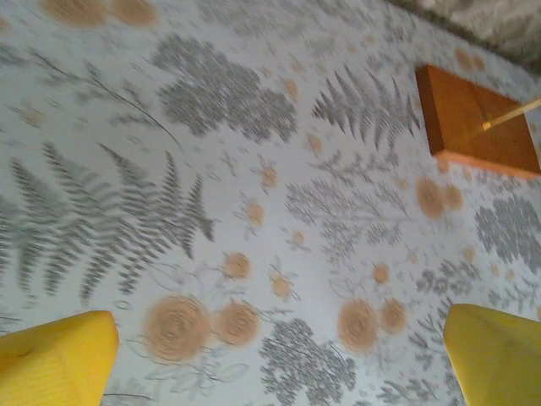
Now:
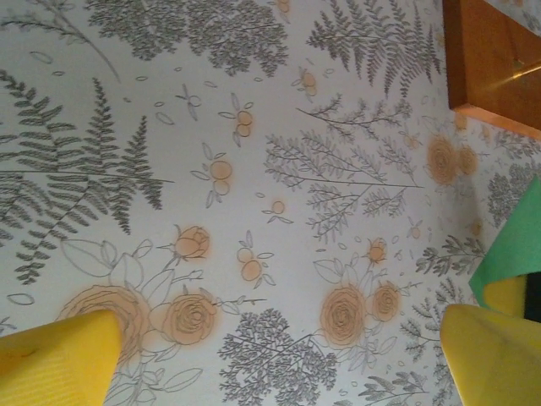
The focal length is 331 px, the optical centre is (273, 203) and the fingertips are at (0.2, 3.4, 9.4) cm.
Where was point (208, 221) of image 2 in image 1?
[247, 249]
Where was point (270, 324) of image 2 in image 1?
[298, 331]
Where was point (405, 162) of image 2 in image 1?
[398, 201]
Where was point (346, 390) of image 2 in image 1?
[365, 391]
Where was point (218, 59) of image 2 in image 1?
[248, 132]
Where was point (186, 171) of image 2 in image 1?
[230, 213]
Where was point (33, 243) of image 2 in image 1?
[129, 265]
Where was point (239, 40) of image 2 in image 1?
[262, 118]
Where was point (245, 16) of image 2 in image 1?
[265, 101]
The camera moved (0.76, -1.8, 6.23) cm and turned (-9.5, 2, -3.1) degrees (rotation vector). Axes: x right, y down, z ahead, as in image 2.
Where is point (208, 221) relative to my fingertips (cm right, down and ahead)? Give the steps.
In image 1: (247, 249)
Lens distortion: small
Without the rotation = (247, 249) rotated by (9.5, -2, 3.1) degrees = (235, 192)
Shift in y = 192 - 221 = -29 px
Pixels from centre = 192 - 203 = -11 px
Depth = (focal length * move down - pixels from centre * move ahead) / shift = (331 * (-1.8) - (-11) * 6.23) / (-29) = (-595.8 - (-68.53)) / (-29) = -527.27 / (-29) = 18.2 cm
Right of the camera = (x - centre x) * depth / focal length = (208 - 273) * 18.2 / 331 = -3.6 cm
Down from the camera = (y - centre y) * depth / focal length = (221 - 203) * 18.2 / 331 = 1.0 cm
Offset = (right, down, depth) - fingertips = (-3.6, 1.0, 18.2) - (0.2, 3.4, 9.4) = (-3.8, -2.4, 8.8) cm
Between the fingers? no
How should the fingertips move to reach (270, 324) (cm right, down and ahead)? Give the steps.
In image 1: (298, 331)
Lens distortion: small
Without the rotation = (298, 331) rotated by (9.5, -2, 3.1) degrees = (280, 272)
Shift in y = 272 - 324 = -52 px
Pixels from centre = 272 - 203 = 69 px
Depth = (focal length * move down - pixels from centre * move ahead) / shift = (331 * (-1.8) - 69 * 6.23) / (-52) = (-595.8 - 429.87) / (-52) = -1025.67 / (-52) = 19.7 cm
Right of the camera = (x - centre x) * depth / focal length = (270 - 273) * 19.7 / 331 = -0.2 cm
Down from the camera = (y - centre y) * depth / focal length = (324 - 203) * 19.7 / 331 = 7.2 cm
Offset = (right, down, depth) - fingertips = (-0.2, 7.2, 19.7) - (0.2, 3.4, 9.4) = (-0.4, 3.8, 10.3) cm
Between the fingers? no
